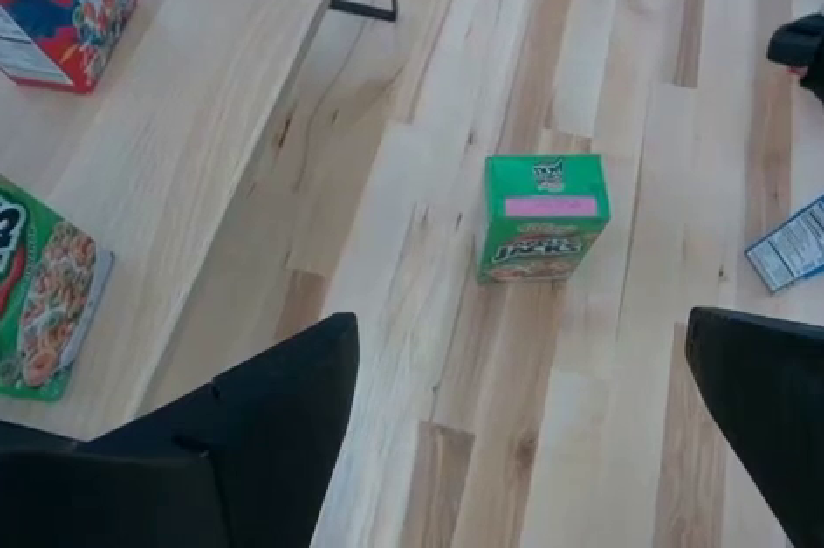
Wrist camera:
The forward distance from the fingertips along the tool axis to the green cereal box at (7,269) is 9.5 centimetres.
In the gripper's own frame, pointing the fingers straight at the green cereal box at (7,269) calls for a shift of 18.3 centimetres left and 2.6 centimetres down.
